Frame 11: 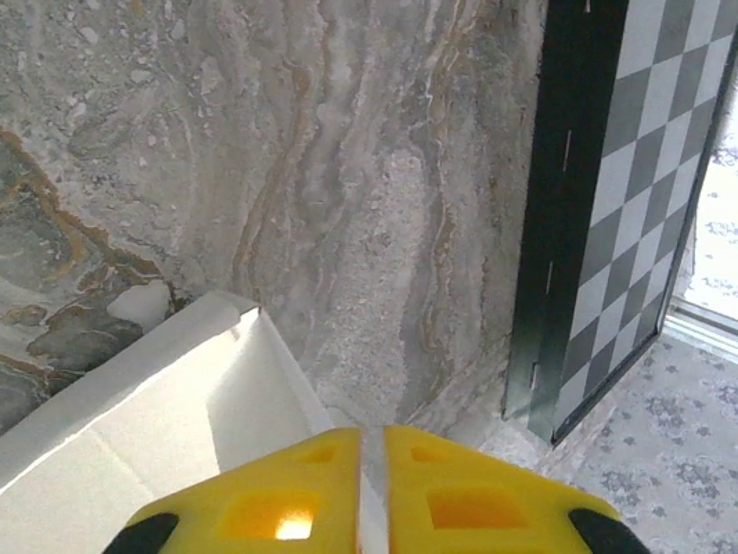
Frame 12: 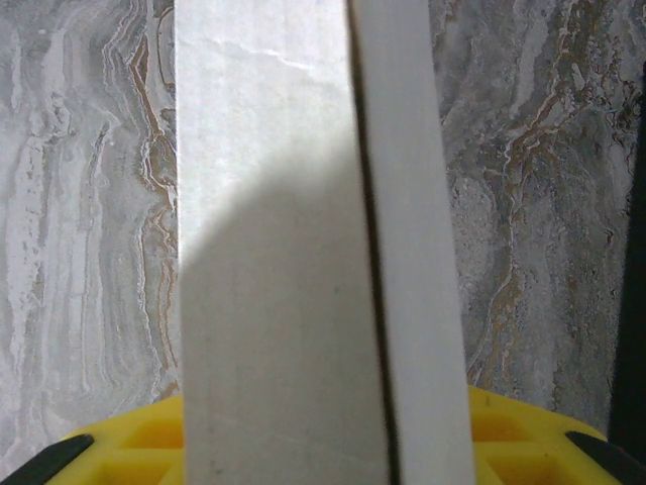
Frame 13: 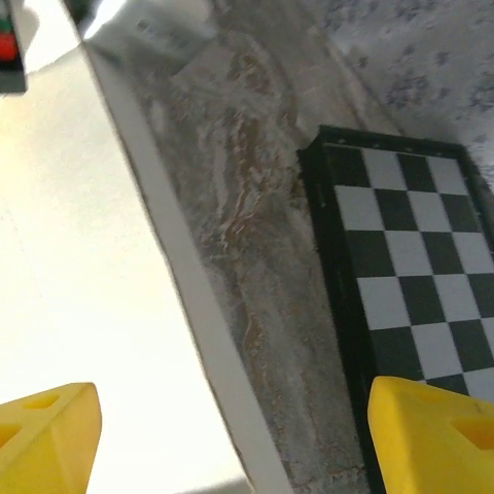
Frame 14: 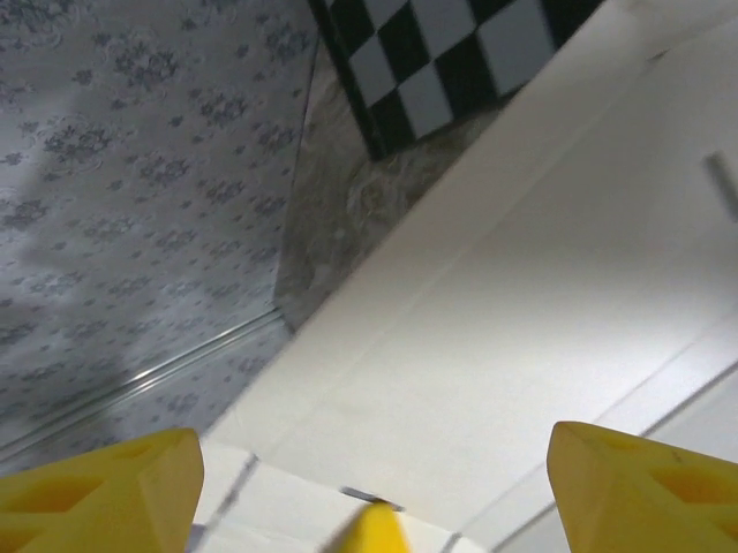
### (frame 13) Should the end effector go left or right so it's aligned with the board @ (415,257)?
right

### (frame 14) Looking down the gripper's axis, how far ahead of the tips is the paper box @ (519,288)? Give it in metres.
0.075

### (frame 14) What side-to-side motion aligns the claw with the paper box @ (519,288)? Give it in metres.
0.053 to the right

